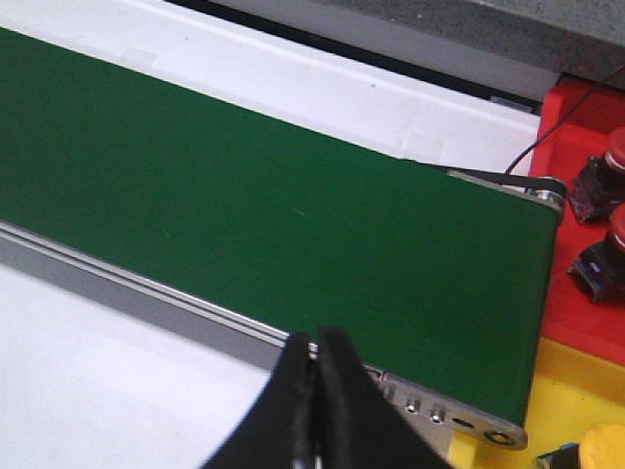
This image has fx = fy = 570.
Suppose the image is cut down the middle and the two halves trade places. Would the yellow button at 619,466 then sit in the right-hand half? No.
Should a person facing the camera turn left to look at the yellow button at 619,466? Yes.
